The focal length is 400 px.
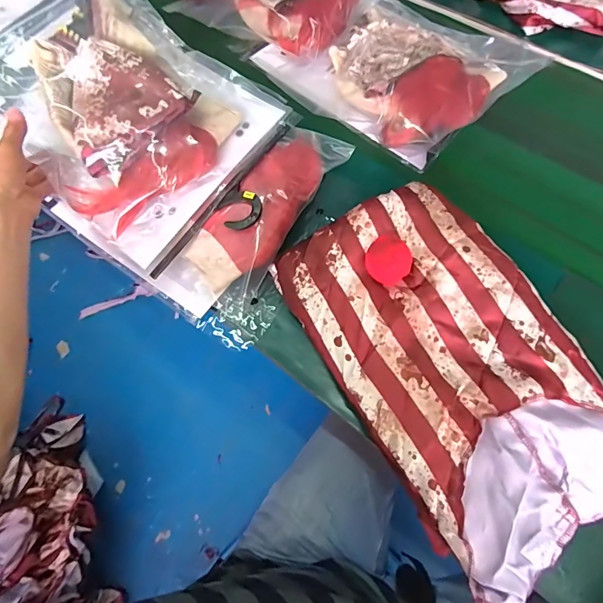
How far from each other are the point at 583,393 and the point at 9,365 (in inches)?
22.04

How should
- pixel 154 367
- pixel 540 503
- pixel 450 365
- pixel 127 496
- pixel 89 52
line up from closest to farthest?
1. pixel 540 503
2. pixel 450 365
3. pixel 89 52
4. pixel 127 496
5. pixel 154 367

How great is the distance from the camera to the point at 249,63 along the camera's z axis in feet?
2.334

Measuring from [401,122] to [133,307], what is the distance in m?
1.120

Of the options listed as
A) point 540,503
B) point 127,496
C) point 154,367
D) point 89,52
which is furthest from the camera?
point 154,367

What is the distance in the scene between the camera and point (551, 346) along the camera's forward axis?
16.73 inches

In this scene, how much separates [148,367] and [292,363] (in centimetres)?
92.7

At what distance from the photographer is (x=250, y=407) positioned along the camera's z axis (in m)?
1.226

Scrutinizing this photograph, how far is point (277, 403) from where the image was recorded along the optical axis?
48.23 inches

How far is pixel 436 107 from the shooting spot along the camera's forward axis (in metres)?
0.525

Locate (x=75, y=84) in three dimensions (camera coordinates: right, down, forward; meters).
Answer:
(-0.302, -0.292, 0.518)

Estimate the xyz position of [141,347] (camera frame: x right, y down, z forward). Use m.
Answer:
(-0.517, 0.140, 1.328)

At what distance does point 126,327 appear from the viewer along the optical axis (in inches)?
52.86

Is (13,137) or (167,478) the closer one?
(13,137)

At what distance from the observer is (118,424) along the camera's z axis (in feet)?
4.062

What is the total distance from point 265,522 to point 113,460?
2.526ft

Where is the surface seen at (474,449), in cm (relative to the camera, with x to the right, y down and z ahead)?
(17.3, 14.5, 40.9)

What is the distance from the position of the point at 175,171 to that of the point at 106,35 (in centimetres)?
24.6

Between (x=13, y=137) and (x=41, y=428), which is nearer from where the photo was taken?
(x=13, y=137)

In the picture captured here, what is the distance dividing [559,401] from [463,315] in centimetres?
12.4

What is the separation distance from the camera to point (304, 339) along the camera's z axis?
520mm

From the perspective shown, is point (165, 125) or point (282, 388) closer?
point (165, 125)

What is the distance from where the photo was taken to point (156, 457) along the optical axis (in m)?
1.193
